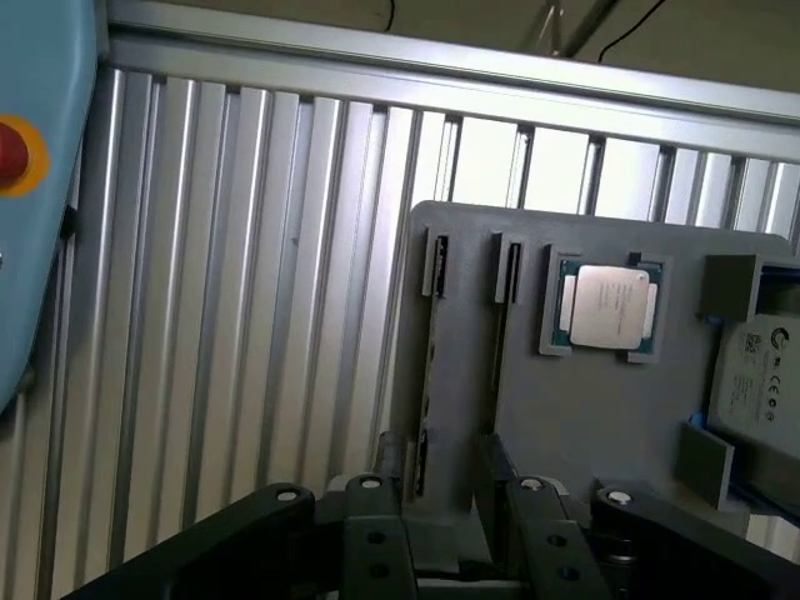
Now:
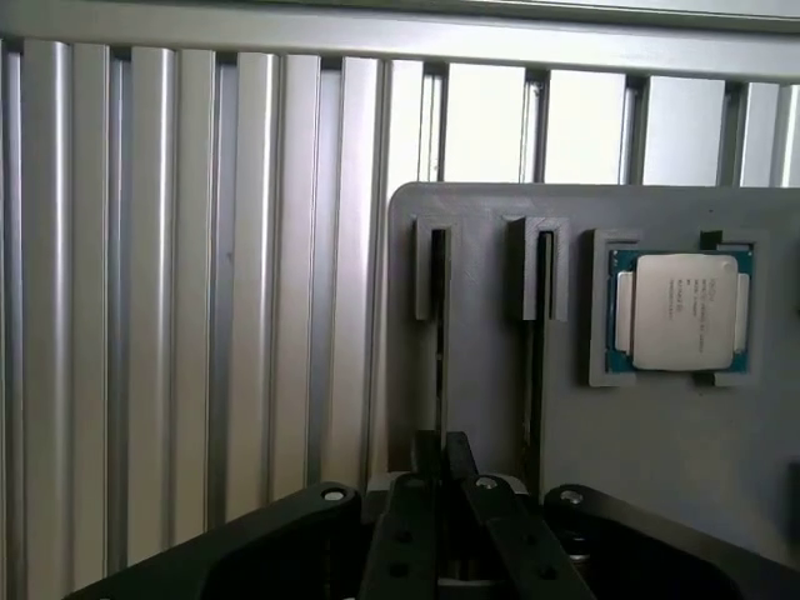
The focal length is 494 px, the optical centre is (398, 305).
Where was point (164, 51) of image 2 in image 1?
[263, 92]
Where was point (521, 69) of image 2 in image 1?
[515, 125]
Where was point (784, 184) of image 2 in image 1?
[696, 223]
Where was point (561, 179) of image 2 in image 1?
[535, 206]
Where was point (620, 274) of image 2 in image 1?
[567, 277]
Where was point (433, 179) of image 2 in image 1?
[444, 198]
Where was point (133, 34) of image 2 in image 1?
[243, 77]
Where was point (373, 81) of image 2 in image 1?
[408, 126]
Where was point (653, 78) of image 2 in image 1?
[608, 138]
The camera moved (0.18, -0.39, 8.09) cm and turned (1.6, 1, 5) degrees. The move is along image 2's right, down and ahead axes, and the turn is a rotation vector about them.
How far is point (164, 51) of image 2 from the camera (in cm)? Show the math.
Same point in image 1: (263, 92)
Lens distortion: small
With the camera's turn undone = (263, 92) rotated by (-1.6, -1, -5) degrees = (238, 120)
Disparity in x = 238 - 164 = 74 px
Pixels from centre = 238 - 398 = -160 px
Depth = (focal length * move right - pixels from centre * move ahead) / disparity = (494 * 0.18 - (-160) * 8.09) / 74 = (88.92 - (-1294.4)) / 74 = 1383.32 / 74 = 18.7 cm
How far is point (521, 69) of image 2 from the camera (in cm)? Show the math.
Same point in image 1: (515, 125)
Lens distortion: small
With the camera's turn undone = (515, 125) rotated by (-1.6, -1, -5) degrees = (490, 132)
Disparity in y = 132 - 69 = 63 px
Pixels from centre = 132 - 305 = -173 px
Depth = (focal length * move down - pixels from centre * move ahead) / disparity = (494 * (-0.39) - (-173) * 8.09) / 63 = (-192.66 - (-1399.57)) / 63 = 1206.91 / 63 = 19.2 cm
